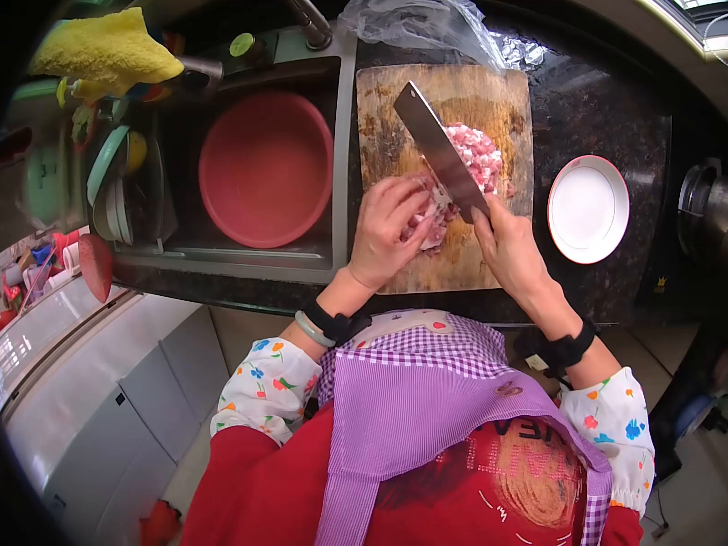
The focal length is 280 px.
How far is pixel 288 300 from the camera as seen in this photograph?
19.18 inches

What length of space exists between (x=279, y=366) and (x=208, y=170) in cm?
45.9

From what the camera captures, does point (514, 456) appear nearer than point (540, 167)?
Yes

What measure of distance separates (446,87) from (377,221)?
0.711 feet

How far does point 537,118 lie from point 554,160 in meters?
0.072

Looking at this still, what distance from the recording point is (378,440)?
15.1cm

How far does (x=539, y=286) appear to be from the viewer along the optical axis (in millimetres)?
240

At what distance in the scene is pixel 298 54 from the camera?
330 millimetres

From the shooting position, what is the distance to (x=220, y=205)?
1.803ft

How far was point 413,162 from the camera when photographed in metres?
0.359

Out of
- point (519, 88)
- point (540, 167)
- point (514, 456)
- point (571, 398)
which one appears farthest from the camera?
point (540, 167)

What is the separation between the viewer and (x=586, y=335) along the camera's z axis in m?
0.217

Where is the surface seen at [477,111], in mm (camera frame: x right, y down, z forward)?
(149, -225, 314)

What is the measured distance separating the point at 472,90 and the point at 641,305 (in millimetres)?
584

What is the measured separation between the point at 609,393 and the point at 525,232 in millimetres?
204

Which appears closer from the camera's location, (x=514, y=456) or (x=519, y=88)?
(x=514, y=456)

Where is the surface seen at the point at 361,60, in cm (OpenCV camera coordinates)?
(-1.6, -31.3, 32.6)

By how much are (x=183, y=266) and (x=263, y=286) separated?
0.212 meters

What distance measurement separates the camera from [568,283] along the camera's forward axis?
399mm

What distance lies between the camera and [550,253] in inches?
15.26

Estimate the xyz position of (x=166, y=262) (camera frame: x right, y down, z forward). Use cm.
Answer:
(-45.7, -2.2, 52.4)

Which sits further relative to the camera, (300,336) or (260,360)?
(300,336)

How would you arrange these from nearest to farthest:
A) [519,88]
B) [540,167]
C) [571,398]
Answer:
[571,398] < [519,88] < [540,167]
